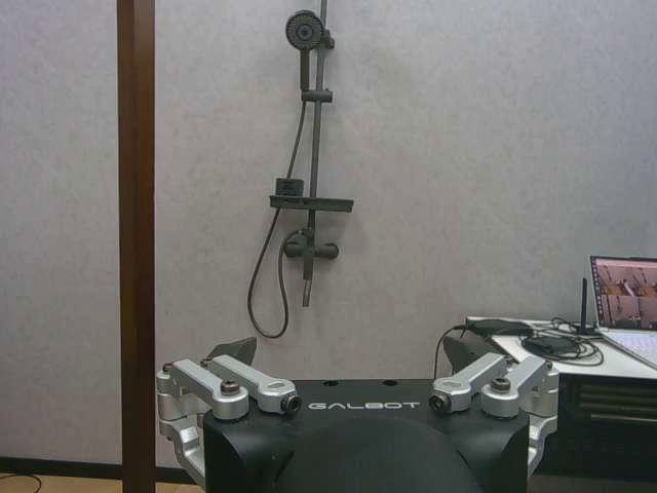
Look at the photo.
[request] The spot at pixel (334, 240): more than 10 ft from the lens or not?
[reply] No
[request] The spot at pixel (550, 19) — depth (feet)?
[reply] 4.5
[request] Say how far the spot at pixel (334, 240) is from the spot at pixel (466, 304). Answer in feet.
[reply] 1.8
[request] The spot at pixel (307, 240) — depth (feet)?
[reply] 4.6
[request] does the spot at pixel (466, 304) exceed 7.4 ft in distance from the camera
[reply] No
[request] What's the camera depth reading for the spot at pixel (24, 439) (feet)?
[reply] 5.2
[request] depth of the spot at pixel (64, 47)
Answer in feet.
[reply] 4.7
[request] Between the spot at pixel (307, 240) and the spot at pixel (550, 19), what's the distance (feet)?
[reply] 3.7
